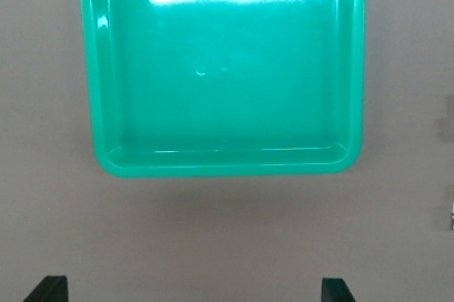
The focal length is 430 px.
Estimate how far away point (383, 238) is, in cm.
58.1
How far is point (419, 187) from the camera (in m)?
0.565
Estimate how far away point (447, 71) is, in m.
0.535
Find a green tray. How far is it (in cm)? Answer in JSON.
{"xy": [225, 58], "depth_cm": 53.9}
